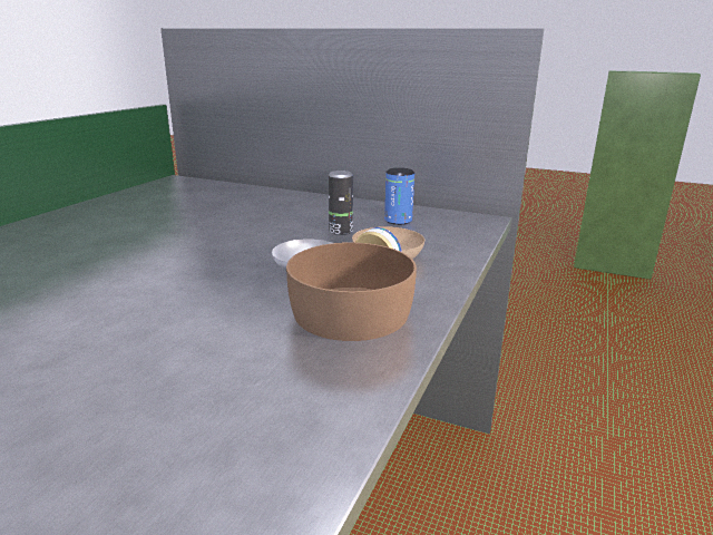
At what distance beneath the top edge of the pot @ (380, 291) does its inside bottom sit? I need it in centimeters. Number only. 7.8
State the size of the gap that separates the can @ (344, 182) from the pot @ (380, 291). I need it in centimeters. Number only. 26.4
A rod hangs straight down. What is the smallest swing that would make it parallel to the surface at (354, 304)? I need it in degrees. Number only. 1
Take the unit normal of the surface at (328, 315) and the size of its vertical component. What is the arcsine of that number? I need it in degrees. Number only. 5
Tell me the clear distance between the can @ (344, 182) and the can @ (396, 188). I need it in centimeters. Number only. 10.0
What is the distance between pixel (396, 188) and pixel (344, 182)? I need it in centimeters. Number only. 14.3
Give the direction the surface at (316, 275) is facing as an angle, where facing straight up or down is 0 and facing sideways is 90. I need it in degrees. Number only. 82
